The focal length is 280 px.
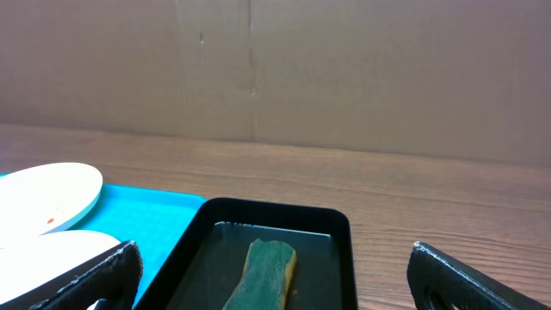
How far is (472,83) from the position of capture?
53.1 cm

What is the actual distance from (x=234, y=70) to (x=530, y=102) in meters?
0.583

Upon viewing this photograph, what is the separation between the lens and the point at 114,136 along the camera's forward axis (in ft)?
2.233

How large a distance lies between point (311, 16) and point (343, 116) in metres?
0.210

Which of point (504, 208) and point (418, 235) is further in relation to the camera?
point (504, 208)

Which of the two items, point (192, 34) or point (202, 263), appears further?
point (192, 34)

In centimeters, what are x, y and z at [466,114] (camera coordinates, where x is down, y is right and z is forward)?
(-7.8, 38.8, 55.6)

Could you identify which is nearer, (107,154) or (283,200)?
(283,200)

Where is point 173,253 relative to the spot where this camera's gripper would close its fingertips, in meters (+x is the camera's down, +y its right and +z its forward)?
(0.069, -0.104, 0.196)

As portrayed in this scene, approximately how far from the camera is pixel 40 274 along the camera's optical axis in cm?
30.3

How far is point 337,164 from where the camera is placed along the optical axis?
559 millimetres

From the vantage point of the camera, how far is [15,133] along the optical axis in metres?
0.692

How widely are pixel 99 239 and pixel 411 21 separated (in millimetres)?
600

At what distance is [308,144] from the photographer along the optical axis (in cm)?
64.0

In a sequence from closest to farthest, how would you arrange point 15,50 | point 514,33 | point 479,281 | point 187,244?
point 479,281 < point 187,244 < point 514,33 < point 15,50

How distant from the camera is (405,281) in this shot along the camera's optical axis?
30.3 centimetres

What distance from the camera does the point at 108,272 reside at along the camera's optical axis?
0.078 meters

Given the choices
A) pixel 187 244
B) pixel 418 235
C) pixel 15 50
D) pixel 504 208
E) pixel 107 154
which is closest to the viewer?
pixel 187 244

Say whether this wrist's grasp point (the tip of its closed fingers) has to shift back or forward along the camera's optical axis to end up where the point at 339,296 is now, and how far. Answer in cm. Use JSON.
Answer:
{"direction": "forward", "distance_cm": 18.8}

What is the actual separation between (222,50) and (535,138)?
0.658m

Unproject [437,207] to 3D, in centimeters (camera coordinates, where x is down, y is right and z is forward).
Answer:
(8.3, 25.4, 42.8)

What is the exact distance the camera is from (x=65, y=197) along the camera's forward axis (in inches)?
16.79

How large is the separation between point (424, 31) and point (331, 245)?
0.428 metres

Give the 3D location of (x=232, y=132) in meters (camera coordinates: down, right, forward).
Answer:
(-0.051, -0.096, 0.658)

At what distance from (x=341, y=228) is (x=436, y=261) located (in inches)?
10.69

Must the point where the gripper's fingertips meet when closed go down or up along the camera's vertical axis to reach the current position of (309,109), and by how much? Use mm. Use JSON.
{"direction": "up", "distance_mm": 130}

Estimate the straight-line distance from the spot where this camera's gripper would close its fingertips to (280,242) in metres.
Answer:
0.233
